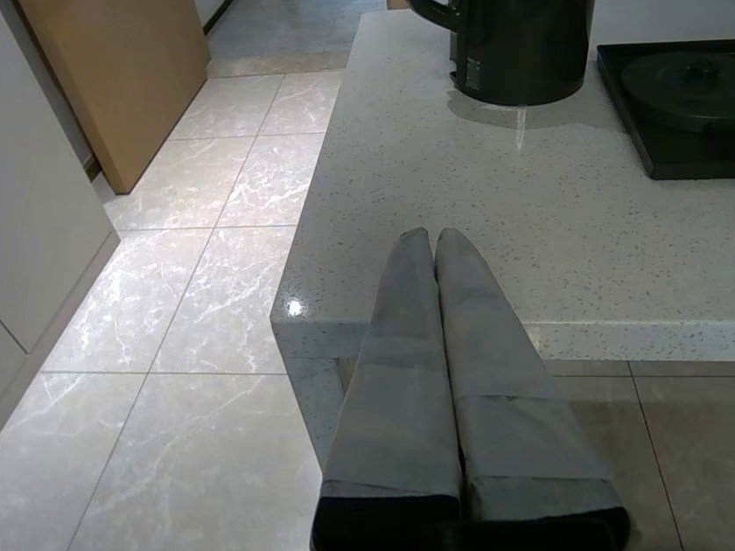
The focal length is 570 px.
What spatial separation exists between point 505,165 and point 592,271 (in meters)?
0.14

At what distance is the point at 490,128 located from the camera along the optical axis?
540 millimetres

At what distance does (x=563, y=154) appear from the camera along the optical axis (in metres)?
0.50

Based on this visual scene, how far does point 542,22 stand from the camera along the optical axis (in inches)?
19.87

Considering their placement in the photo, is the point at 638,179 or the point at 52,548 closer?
the point at 638,179

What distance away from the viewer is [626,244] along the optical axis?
0.41 meters

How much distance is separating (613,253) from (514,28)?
0.777 ft

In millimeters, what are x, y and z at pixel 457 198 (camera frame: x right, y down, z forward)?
(73, -64, 469)

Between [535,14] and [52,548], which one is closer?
[535,14]

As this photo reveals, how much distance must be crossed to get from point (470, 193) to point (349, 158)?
126 millimetres

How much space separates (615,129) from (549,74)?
0.08m

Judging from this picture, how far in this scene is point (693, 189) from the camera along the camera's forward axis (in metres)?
0.45

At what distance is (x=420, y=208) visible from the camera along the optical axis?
18.28 inches

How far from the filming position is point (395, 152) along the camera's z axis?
52.9cm

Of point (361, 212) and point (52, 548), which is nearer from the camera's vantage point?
point (361, 212)

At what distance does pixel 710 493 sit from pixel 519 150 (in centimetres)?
89.5

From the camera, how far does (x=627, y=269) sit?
1.284ft

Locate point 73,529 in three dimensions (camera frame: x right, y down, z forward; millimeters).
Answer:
(-591, 511, 1137)

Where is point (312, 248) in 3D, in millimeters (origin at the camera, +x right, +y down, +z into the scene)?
(-44, -21, 454)

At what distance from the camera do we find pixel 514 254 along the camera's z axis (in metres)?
0.41

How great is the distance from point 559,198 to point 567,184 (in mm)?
20
